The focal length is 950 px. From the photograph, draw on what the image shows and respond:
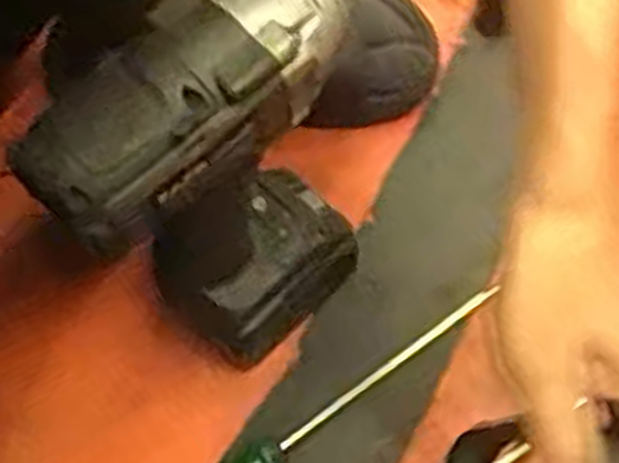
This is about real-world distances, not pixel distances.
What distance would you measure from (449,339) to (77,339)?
0.24 metres

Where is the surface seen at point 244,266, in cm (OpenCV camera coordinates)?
(-3.6, 2.0, 54.1)

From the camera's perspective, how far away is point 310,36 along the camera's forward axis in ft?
1.33

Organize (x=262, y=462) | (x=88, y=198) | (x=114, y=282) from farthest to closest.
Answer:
(x=114, y=282), (x=262, y=462), (x=88, y=198)

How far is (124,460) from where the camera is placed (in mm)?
587

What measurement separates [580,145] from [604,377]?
0.08m

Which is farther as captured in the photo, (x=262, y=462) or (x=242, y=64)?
(x=262, y=462)

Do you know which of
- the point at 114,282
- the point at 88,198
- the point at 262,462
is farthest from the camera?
the point at 114,282

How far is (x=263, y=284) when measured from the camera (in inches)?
21.28

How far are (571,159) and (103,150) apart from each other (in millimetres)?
180

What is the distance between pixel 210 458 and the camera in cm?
59.7

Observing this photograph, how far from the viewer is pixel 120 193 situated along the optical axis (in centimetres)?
38.2

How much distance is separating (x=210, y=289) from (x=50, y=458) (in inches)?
5.82

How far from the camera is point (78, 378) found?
23.95 inches

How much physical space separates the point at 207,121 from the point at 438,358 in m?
0.28

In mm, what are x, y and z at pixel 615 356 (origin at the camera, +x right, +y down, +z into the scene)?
(108, 44, 324)

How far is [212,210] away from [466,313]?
0.18 meters

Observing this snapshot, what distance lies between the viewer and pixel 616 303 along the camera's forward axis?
0.33m

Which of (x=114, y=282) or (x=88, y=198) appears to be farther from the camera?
(x=114, y=282)

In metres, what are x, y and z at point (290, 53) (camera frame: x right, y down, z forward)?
(-0.008, -0.074, 0.399)

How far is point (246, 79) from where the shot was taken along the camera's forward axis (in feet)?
1.29

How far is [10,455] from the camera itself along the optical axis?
1.886 feet
